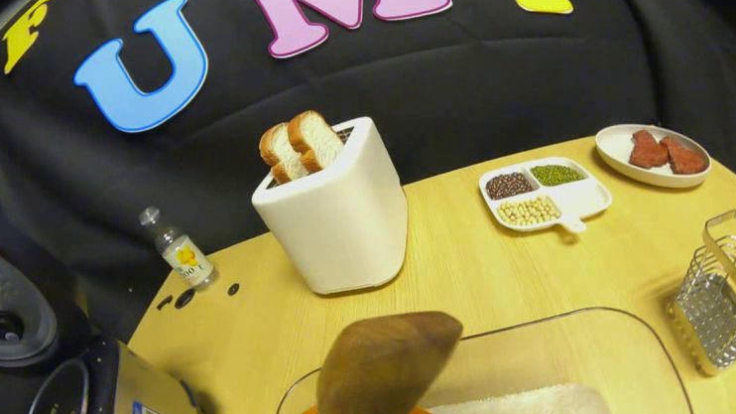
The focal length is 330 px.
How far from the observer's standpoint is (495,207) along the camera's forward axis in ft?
1.360

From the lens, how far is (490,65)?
0.578 m

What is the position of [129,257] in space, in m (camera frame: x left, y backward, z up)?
(0.651, -0.684, -0.123)

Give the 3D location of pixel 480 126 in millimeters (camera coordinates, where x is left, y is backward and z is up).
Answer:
(-239, -640, 203)

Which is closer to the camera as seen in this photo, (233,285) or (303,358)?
(303,358)

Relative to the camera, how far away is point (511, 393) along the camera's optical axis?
190 millimetres

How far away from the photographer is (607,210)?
0.332 m

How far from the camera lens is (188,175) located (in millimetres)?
627

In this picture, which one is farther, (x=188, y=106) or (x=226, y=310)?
(x=188, y=106)

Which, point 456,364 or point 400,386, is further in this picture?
point 456,364

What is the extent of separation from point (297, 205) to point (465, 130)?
46.6 cm

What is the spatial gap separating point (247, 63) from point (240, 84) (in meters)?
0.054

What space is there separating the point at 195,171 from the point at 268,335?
45.8 centimetres

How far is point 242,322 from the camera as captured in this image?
0.406 meters

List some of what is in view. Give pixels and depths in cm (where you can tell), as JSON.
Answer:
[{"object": "clear rice tub", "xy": [645, 341]}, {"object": "wooden spoon", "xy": [377, 391], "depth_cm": 7.1}]

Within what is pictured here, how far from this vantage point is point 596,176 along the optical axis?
1.325 ft

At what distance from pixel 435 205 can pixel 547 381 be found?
34.6 centimetres

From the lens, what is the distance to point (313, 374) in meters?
0.284
